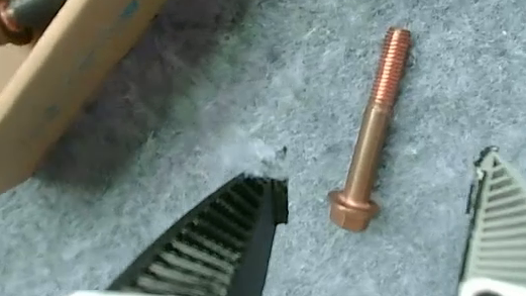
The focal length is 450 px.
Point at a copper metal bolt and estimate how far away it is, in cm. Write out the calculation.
Position in the image: (371, 129)
Edge pixels: (348, 229), (388, 29)
Apparent size = √((388 − 348)² + (229 − 29)²) = 204 px
Physical size ≈ 7.3 cm
Distance = focal length × physical size ÷ apparent size = 450 × 7.3 ÷ 204 = 16.1 cm
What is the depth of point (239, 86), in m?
0.175
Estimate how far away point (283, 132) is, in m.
0.176
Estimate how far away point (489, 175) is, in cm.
11.5
